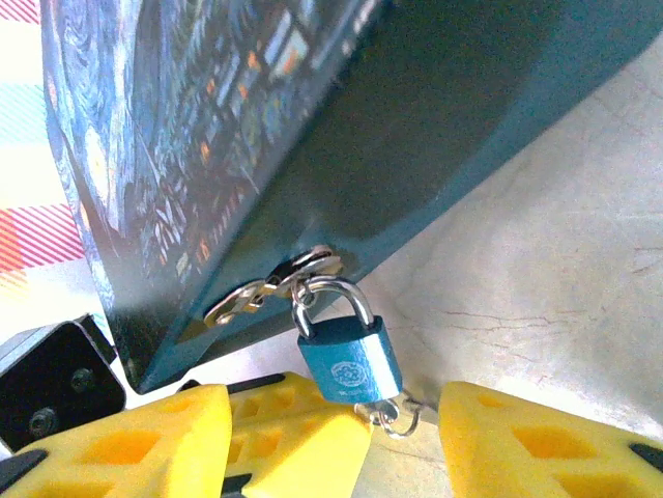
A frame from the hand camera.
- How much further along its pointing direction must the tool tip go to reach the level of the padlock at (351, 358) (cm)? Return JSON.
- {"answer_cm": 1.5}
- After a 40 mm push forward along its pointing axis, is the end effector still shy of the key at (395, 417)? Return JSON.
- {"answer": false}
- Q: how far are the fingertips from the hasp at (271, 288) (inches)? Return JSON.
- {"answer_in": 1.2}
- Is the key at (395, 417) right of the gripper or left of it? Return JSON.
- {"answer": "right"}
